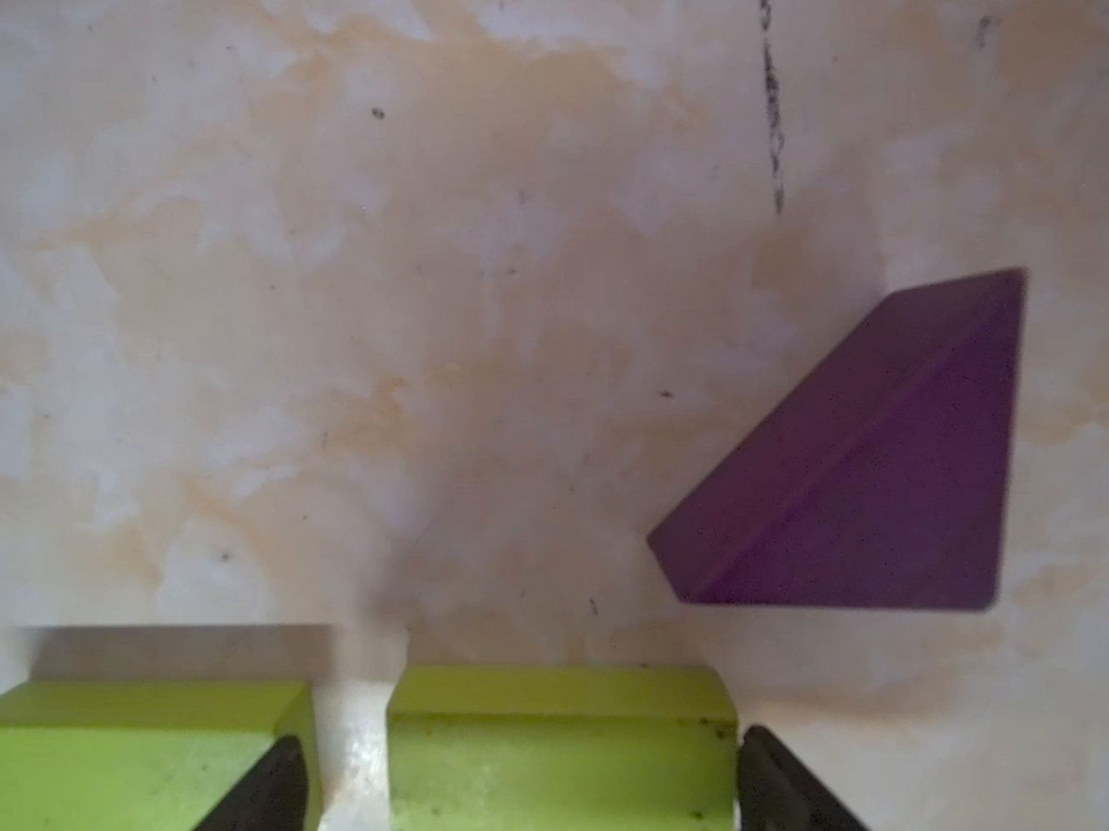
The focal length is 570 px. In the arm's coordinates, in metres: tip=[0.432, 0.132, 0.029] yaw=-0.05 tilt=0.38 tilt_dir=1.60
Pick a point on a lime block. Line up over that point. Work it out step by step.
Lime block: at (562, 787)
Spot straight below the gripper: (514, 771)
Gap right in the image ≈ 0.008 m
Gap up in the image ≈ -0.002 m
Image right, in the arm's axes = (cos(yaw), sin(yaw)) = (cos(-0.05), sin(-0.05)) = (0.999, -0.050)
Image up, in the arm's axes = (-sin(yaw), cos(yaw)) = (0.050, 0.999)
Move = gap right · image right + gap up · image up = 0.008 · (0.999, -0.050) + (-0.002) · (0.050, 0.999) = (0.008, -0.002) m
Target = tip + move = (0.432, 0.132) + (0.008, -0.002) = (0.440, 0.130) m
Length of the move = √(0.008² + (-0.002)²) = 0.008 m
Lined up already (within 0.02 m)? 0.008 < 0.02, so yes
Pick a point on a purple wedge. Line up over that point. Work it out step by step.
Purple wedge: at (869, 482)
Spot straight below the gripper: (514, 771)
Gap right in the image ≈ 0.047 m
Gap up in the image ≈ 0.049 m
Image right, in the arm's axes = (cos(yaw), sin(yaw)) = (cos(-0.05), sin(-0.05)) = (0.999, -0.050)
Image up, in the arm's axes = (-sin(yaw), cos(yaw)) = (0.050, 0.999)
Move = gap right · image right + gap up · image up = 0.047 · (0.999, -0.050) + 0.049 · (0.050, 0.999) = (0.049, 0.047) m
Target = tip + move = (0.432, 0.132) + (0.049, 0.047) = (0.481, 0.179) m
Length of the move = √(0.049² + 0.047²) = 0.068 m
Lined up already (within 0.02 m)? 0.068 ≥ 0.02, so no
